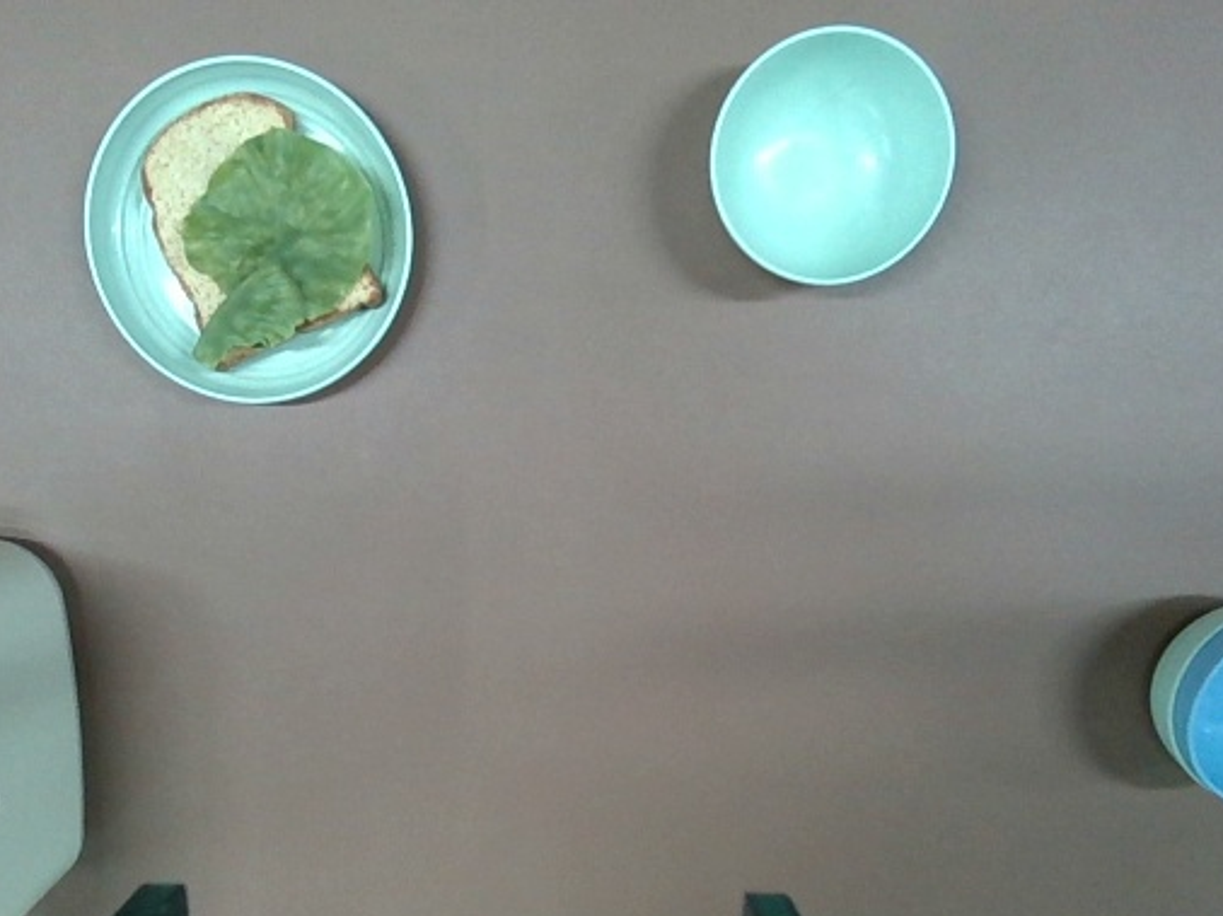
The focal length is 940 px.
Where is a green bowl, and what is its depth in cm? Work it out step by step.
Location: (832, 143)
Edges: (711, 155), (953, 155)
Apparent size = 953 - 711 = 242 px
Physical size ≈ 13.4 cm
Distance = focal length * physical size / apparent size = 940 * 13.4 / 242 = 52.0 cm
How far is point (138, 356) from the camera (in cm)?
59.9
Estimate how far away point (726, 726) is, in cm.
64.3
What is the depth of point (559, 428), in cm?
60.3
